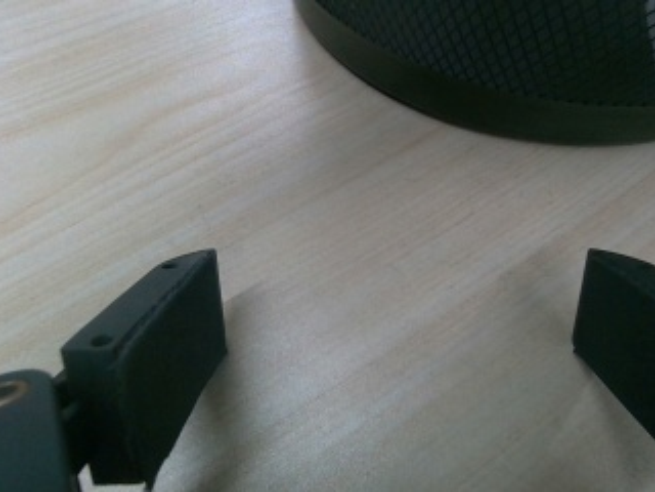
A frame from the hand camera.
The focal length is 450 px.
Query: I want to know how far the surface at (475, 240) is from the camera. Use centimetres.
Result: 14.5
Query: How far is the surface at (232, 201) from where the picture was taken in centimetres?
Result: 15.7
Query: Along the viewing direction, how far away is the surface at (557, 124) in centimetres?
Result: 15.4
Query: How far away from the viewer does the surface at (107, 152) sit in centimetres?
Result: 17.0
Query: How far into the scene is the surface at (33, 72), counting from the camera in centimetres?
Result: 19.3
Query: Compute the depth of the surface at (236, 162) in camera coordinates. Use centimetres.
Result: 16.5
